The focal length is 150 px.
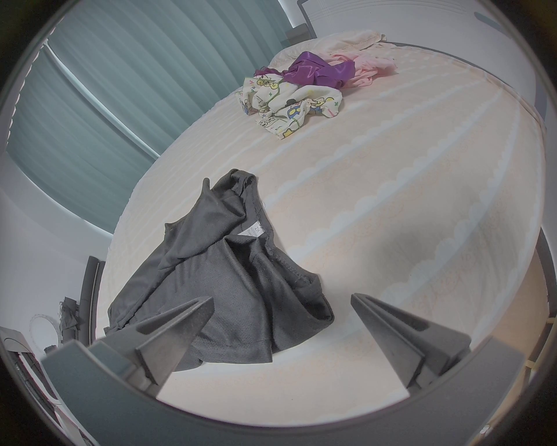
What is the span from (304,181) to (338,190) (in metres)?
0.04

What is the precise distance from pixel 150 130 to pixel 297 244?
181.2 centimetres

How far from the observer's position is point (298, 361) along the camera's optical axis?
0.10m

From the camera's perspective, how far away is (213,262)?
6.16 inches

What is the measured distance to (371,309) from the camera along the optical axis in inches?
2.58

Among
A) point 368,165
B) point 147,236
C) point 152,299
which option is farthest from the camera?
point 147,236

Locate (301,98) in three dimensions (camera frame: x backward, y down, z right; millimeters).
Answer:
(-220, -224, 42)

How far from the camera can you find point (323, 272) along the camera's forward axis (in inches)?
4.84

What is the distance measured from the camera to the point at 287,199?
17.5cm

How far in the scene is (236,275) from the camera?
0.445ft

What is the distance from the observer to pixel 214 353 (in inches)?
4.22

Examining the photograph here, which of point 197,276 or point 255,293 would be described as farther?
point 197,276

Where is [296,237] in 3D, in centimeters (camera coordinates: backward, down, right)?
(-14.9, 1.4, 1.8)

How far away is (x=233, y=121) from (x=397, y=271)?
540mm

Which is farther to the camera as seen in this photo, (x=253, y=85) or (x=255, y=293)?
(x=253, y=85)

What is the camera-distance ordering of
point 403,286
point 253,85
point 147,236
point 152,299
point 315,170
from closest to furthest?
point 403,286
point 315,170
point 152,299
point 253,85
point 147,236

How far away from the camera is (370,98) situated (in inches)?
7.71

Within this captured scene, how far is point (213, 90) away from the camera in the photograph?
1.04 meters

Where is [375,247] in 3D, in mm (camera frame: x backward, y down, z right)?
(-112, 20, 81)

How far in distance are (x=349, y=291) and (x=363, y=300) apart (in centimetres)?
3.4

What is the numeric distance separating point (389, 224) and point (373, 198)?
30 millimetres

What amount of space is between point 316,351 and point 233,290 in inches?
3.48
